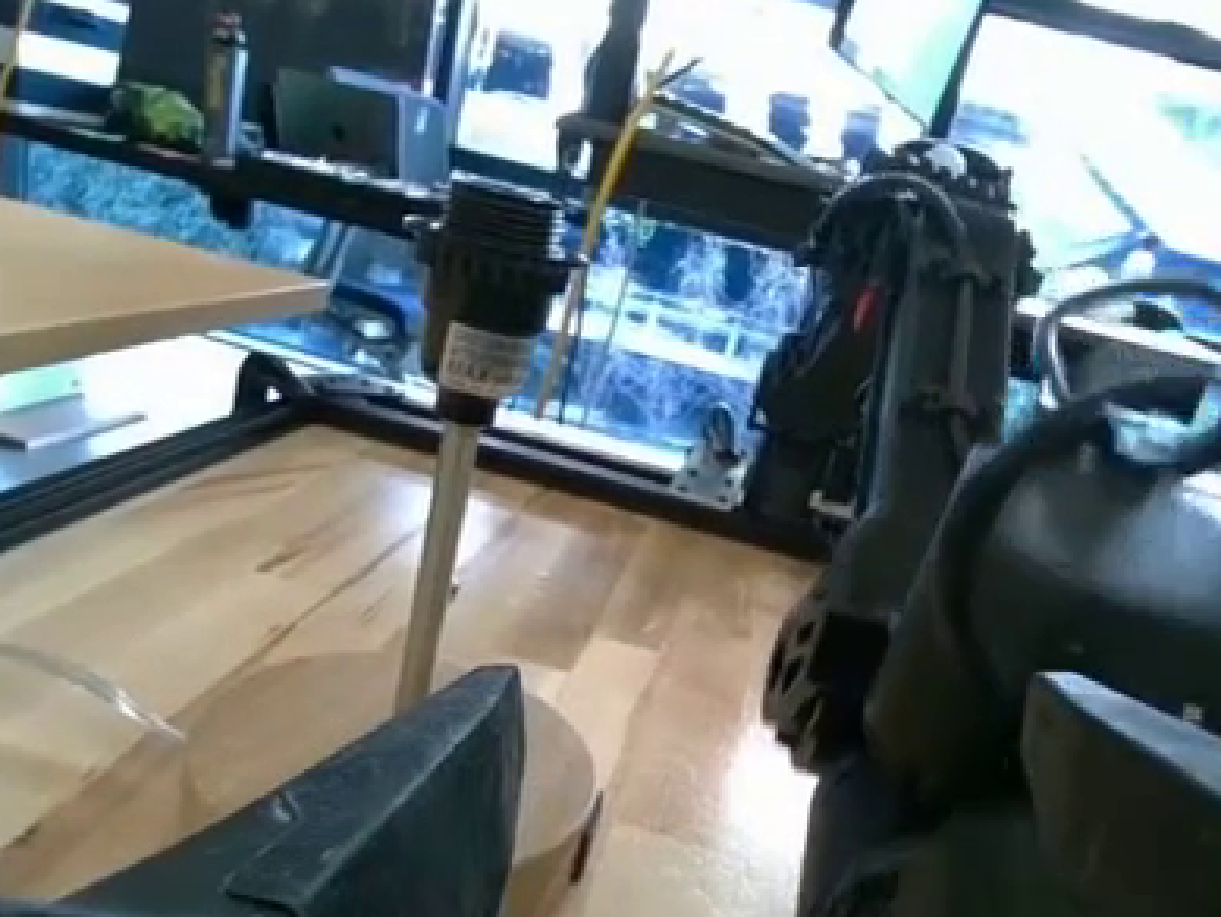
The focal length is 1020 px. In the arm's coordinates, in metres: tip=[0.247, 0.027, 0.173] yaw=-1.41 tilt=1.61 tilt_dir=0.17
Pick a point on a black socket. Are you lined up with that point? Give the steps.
Black socket: at (494, 243)
Where the gripper would land, going straight down: below the picture
Gap right in the picture ≈ -0.069 m
Gap up in the picture ≈ 0.205 m
Picture right, in the arm's axes = (cos(yaw), sin(yaw)) = (cos(-1.41), sin(-1.41)) = (0.160, -0.987)
Picture up, in the arm's axes = (-sin(yaw), cos(yaw)) = (0.987, 0.160)
Move = gap right * picture right + gap up * picture up = -0.069 * (0.160, -0.987) + 0.205 * (0.987, 0.160) = (0.191, 0.101) m
Goal = tip + move = (0.247, 0.027) + (0.191, 0.101) = (0.438, 0.128) m
Distance to move = sqrt(0.191^2 + 0.101^2) = 0.216 m
Lined up (within 0.02 m)? 0.216 >= 0.02, so no
